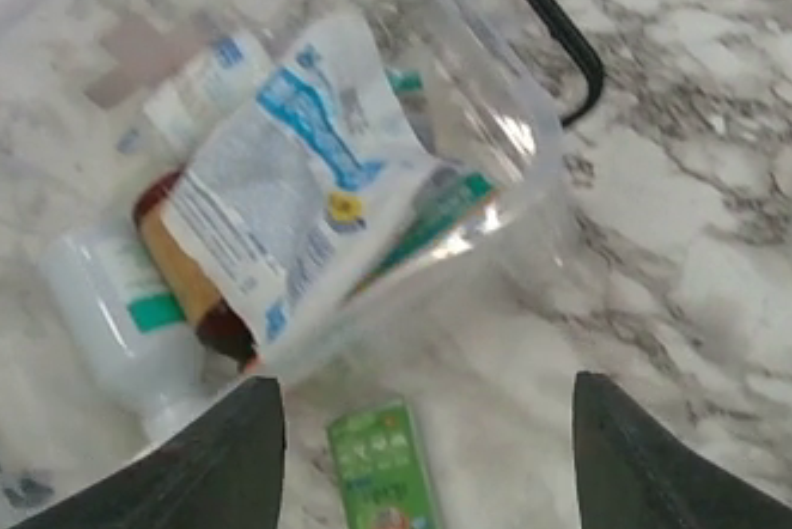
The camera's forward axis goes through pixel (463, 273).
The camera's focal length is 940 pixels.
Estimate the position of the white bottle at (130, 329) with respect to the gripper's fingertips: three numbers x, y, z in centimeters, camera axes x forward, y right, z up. (21.9, -12.5, -0.2)
